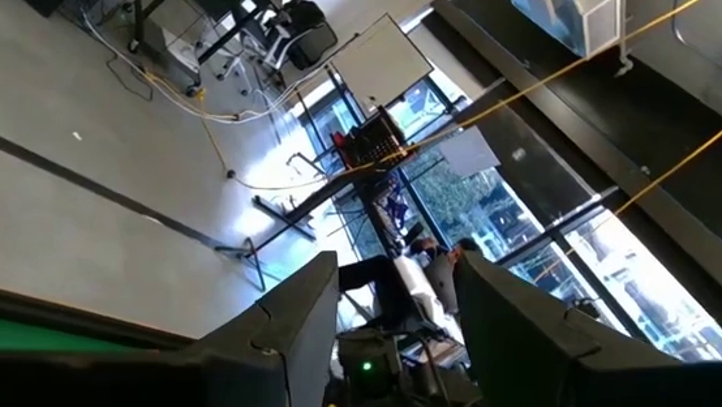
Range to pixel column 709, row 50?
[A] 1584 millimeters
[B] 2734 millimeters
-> [B]
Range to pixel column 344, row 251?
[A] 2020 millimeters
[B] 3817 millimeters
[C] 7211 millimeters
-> [B]
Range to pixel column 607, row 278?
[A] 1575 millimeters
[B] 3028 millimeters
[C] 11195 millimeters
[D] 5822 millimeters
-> [B]
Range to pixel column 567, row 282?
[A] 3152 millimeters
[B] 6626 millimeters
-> [A]
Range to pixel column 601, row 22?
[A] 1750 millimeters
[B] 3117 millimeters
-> [B]
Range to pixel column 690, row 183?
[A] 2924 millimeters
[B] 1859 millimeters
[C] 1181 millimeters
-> [A]
